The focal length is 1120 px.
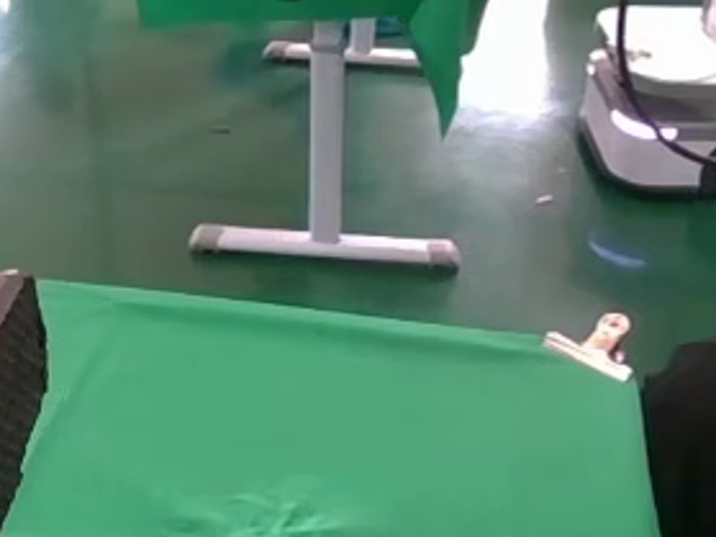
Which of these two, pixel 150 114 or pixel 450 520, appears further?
pixel 150 114

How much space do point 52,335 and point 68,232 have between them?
66.22 inches

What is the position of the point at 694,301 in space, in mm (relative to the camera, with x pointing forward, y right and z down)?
(2320, 691, 69)

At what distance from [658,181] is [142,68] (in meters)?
1.51

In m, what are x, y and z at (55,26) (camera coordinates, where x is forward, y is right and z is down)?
(3.453, -0.947, -0.753)

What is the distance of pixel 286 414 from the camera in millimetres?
840

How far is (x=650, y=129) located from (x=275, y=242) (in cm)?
89.7

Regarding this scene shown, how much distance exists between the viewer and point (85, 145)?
9.331 ft

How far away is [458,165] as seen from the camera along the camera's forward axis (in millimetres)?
2717

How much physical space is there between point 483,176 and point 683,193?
1.549 feet

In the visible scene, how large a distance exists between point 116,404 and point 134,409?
0.048ft

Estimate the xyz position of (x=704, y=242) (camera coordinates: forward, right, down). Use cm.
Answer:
(250.4, 76.9, -5.8)

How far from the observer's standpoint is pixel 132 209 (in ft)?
8.56

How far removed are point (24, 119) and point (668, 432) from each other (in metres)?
2.44

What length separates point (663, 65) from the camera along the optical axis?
2.52 m

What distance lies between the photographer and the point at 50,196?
104.02 inches

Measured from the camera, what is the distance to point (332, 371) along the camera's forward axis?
0.88 m

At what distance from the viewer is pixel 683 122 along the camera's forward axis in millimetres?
2535

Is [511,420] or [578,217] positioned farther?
[578,217]

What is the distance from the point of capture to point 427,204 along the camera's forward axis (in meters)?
2.56
